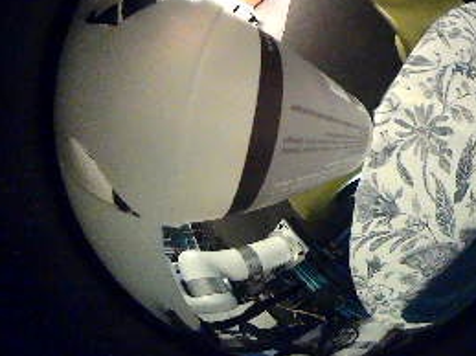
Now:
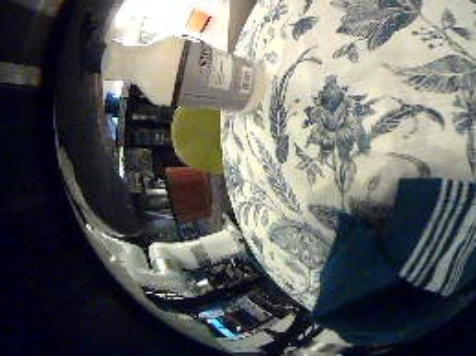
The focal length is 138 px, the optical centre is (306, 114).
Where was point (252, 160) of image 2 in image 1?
[424, 197]
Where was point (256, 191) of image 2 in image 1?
[414, 224]
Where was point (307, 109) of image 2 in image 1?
out of view
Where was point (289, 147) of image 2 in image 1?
[467, 192]
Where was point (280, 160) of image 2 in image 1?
[456, 200]
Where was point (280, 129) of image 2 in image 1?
[464, 177]
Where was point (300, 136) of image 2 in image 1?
[475, 186]
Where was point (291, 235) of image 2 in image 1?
[430, 254]
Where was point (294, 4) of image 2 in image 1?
out of view
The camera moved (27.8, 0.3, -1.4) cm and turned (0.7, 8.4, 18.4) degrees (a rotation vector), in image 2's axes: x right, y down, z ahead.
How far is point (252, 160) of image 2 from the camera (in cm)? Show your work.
In image 1: (424, 197)
Lens distortion: too large to triangulate
Depth ≈ 19.3 cm
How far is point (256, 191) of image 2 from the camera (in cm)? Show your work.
In image 1: (414, 224)
Lens distortion: too large to triangulate
Depth ≈ 18.5 cm
